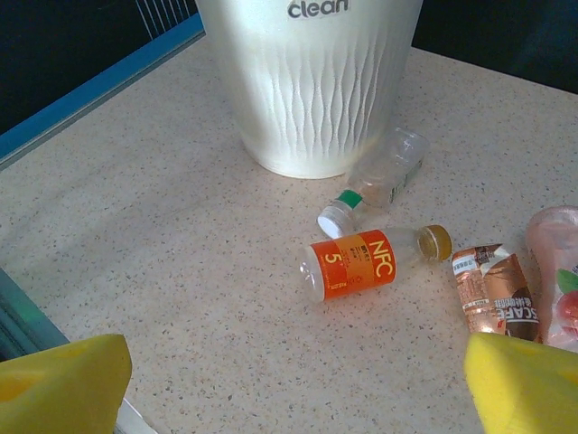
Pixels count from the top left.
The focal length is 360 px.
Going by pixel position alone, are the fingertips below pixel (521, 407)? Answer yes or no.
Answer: no
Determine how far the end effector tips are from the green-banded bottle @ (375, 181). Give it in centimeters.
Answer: 33.2 centimeters
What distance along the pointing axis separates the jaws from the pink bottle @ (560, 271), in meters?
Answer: 0.200 meters
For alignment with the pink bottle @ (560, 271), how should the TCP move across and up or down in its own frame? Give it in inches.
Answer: 9.7 inches right, then 4.4 inches down
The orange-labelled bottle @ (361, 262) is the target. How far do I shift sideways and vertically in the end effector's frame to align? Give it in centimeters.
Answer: 6.6 centimeters right, then 11.4 centimeters down
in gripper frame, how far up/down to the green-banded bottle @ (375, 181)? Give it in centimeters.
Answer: 6.5 centimeters down
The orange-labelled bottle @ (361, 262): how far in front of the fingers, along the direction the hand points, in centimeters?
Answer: 21.9 centimeters
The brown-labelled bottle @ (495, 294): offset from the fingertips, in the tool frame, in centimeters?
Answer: 18.2 centimeters right, then 12.6 centimeters down, then 18.6 centimeters forward
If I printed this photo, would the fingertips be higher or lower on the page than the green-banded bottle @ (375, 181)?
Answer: lower
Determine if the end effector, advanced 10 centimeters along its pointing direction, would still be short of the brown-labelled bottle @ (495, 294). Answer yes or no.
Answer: yes
